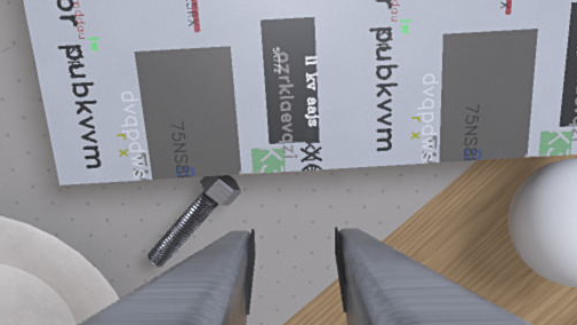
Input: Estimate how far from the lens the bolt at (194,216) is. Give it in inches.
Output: Roughly 10.4 in.
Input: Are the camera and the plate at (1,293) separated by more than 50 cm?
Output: no
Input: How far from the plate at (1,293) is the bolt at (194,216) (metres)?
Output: It's about 0.108 m.
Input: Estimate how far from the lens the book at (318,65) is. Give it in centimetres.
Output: It's roughly 23.2 cm from the lens.
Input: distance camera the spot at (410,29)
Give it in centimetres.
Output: Maybe 22.9 cm.
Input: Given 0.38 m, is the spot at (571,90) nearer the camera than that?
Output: yes
